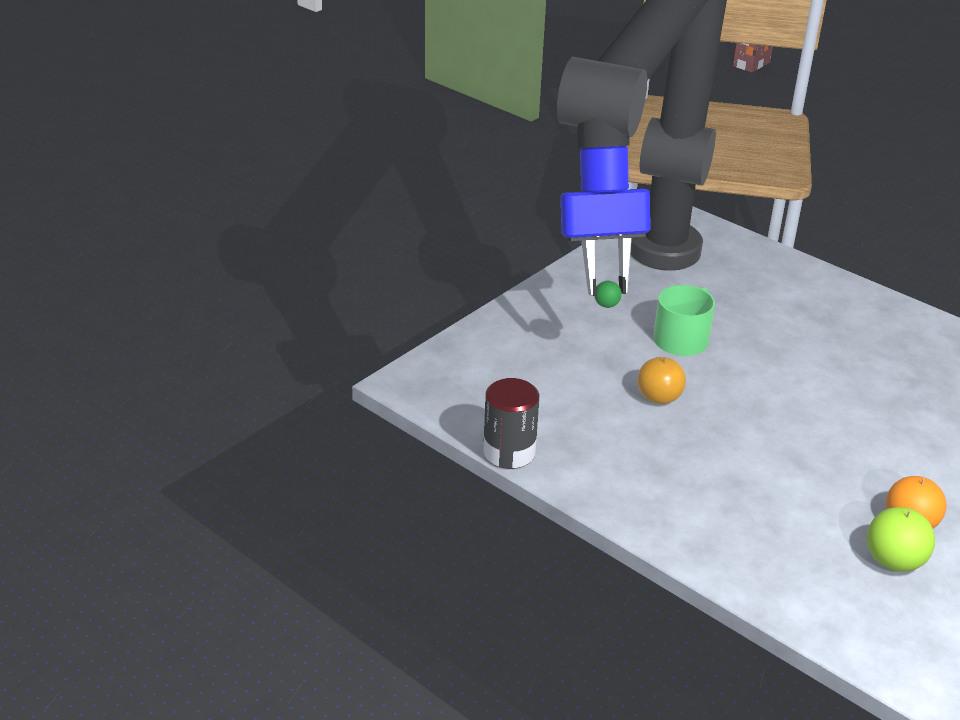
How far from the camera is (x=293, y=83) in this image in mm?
4375

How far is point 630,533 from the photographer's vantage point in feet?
5.762

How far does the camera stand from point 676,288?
2.109 meters

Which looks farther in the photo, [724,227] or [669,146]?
[724,227]

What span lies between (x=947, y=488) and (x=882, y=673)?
0.376 metres

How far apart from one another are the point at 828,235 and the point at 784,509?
2037 mm

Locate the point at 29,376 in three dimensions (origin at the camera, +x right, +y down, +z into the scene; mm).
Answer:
(-1041, 38, 3060)

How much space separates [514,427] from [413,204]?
203.5 cm

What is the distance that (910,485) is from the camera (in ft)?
5.728

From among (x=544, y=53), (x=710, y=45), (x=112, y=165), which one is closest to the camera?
(x=710, y=45)

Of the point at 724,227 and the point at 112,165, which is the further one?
the point at 112,165

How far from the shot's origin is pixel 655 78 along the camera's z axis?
4493 millimetres

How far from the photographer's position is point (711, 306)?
6.844ft

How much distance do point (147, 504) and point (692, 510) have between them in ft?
4.424

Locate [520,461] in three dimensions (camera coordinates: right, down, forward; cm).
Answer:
(5.6, 14.1, 184.4)

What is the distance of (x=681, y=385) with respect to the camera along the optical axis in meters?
1.952

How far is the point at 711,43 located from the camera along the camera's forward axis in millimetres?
2103
